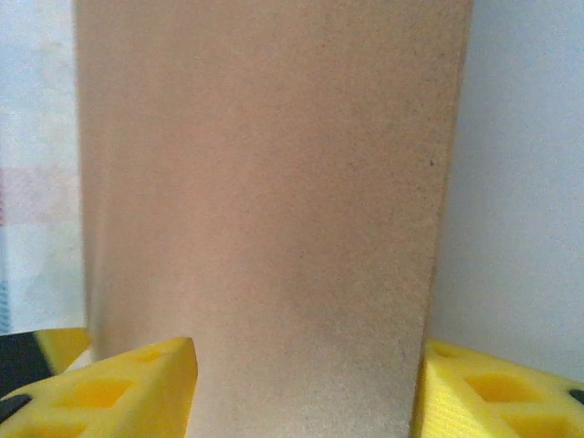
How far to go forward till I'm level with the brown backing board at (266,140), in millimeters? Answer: 62
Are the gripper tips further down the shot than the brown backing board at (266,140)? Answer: yes
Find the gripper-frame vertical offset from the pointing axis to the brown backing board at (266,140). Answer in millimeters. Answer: 41 up
